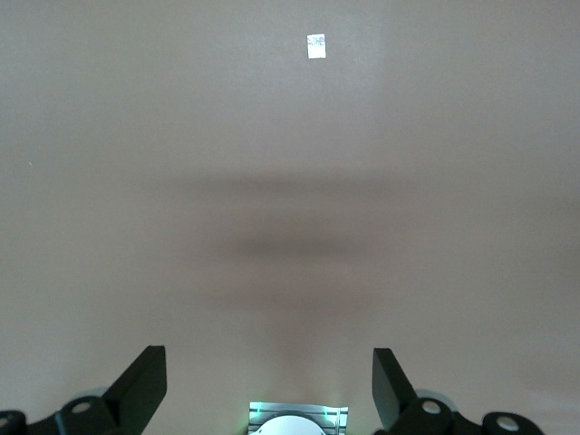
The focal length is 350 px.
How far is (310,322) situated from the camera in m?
0.632

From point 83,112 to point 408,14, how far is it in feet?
1.601

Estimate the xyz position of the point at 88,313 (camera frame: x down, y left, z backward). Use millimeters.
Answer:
(167, 373, -636)

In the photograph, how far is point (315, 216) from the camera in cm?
56.7

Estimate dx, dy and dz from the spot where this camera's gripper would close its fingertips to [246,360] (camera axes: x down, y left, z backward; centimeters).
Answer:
(20.1, 7.8, -49.9)

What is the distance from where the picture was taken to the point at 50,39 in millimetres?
492

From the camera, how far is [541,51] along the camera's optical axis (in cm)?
48.4

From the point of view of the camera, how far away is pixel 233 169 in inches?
21.49

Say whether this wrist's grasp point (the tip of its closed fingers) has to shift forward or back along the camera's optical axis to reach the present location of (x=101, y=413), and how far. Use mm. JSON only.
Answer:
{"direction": "back", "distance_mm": 63}

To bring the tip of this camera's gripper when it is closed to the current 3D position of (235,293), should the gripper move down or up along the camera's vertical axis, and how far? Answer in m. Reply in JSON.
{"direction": "down", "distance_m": 0.064}

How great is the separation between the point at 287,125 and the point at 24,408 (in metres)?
0.776

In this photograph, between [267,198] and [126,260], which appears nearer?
[267,198]

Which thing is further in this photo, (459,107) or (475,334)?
(475,334)

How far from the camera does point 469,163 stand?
21.07 inches

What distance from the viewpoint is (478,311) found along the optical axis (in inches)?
24.29

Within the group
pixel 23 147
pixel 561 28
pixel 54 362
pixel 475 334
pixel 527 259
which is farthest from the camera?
pixel 54 362

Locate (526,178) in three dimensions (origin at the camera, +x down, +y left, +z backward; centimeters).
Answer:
(-6.6, -36.2, -54.1)

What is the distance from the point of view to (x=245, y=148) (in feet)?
1.755

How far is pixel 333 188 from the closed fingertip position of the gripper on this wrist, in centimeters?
41.1

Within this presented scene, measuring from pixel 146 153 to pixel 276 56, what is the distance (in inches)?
9.65

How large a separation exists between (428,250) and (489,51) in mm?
306

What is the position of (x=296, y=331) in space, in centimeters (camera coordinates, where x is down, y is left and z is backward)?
(20.0, -0.7, -64.0)

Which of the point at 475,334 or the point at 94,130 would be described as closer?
the point at 94,130

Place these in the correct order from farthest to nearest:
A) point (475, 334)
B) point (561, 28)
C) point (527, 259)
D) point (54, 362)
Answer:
point (54, 362), point (475, 334), point (527, 259), point (561, 28)

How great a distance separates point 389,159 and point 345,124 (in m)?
0.086

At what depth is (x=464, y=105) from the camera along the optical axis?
1.669ft

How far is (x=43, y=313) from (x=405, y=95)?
0.725 metres
